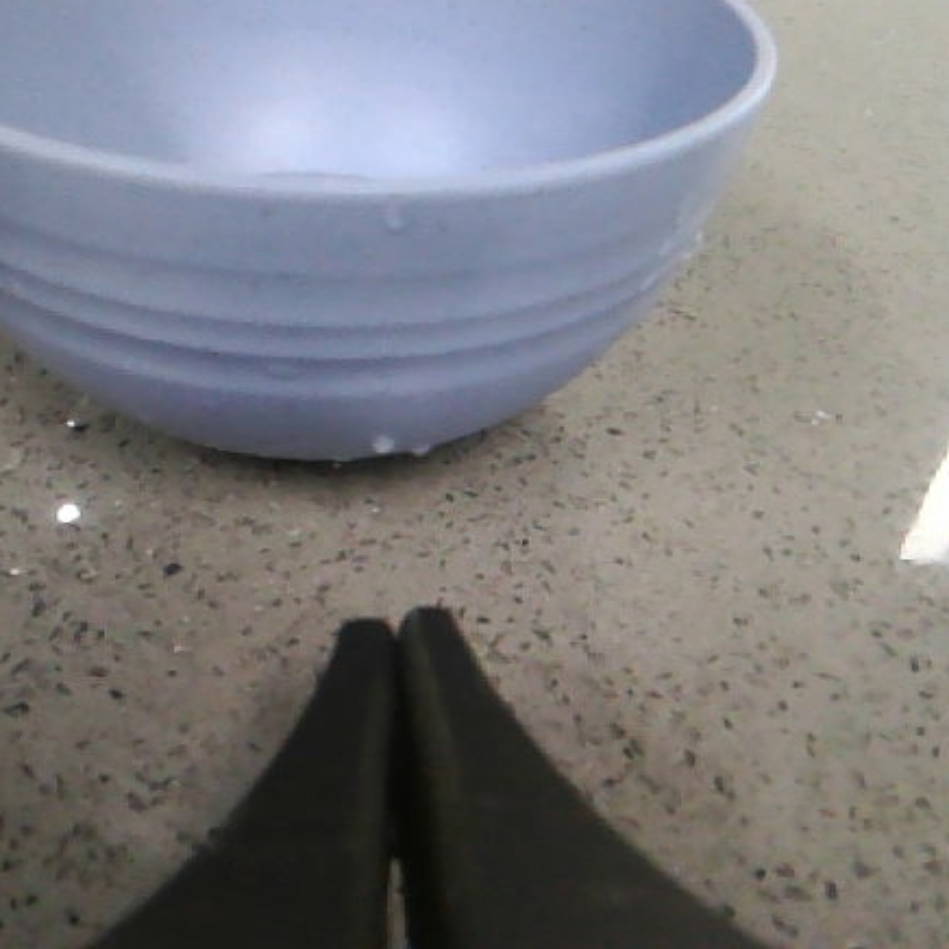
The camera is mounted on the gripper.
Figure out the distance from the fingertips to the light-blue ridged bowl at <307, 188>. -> The light-blue ridged bowl at <307, 188> is 2.2 in away.
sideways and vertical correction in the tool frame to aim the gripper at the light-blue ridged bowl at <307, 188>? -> In the end effector's frame, pointing the fingers straight at the light-blue ridged bowl at <307, 188> calls for a shift of 0.4 in to the left and 2.0 in up.
